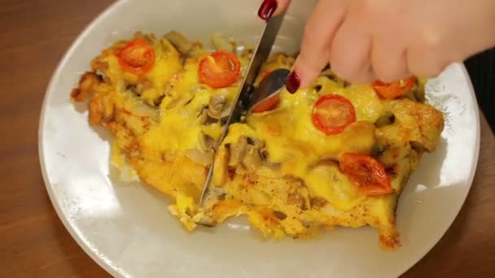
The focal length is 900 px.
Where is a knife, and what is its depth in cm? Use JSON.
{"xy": [247, 85], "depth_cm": 58.6}
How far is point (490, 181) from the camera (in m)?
0.593
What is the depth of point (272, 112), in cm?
57.9
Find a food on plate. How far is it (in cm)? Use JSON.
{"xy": [260, 151], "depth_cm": 56.9}
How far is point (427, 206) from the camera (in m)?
0.566
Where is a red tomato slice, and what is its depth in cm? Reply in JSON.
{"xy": [365, 174], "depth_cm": 55.0}
